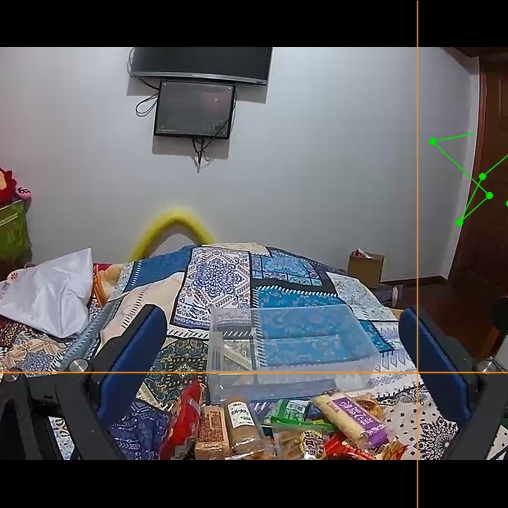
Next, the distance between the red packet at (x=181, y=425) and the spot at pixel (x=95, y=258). 60.5 in
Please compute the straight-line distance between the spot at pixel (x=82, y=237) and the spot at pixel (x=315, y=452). 64.6 in
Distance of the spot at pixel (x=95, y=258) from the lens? 58.8 in
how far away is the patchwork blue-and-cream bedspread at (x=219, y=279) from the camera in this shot 27.1 in
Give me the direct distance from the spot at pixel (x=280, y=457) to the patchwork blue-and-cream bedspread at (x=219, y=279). 19.0 in
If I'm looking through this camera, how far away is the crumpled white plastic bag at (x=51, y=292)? 29.5 in
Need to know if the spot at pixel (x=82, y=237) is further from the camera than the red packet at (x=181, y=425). Yes
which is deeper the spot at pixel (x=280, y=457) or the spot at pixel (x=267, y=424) The spot at pixel (x=267, y=424)
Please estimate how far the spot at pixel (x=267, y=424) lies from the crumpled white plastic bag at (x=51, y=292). 32.3 in
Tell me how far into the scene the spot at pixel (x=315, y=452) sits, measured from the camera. 9.0 in
